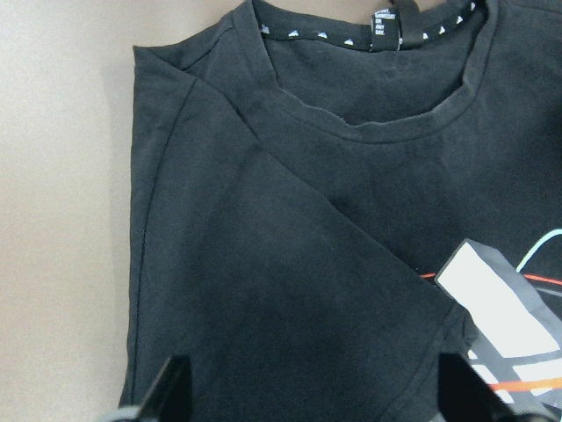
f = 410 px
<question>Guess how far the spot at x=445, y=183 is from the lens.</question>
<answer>27.3 cm.</answer>
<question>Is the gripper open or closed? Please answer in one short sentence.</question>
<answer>The gripper is open.</answer>
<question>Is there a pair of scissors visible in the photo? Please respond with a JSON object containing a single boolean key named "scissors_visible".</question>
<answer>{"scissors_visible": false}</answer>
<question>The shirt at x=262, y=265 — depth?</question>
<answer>24.4 cm.</answer>
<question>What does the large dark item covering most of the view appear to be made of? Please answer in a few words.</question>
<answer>Fabric, probably knitted cotton</answer>
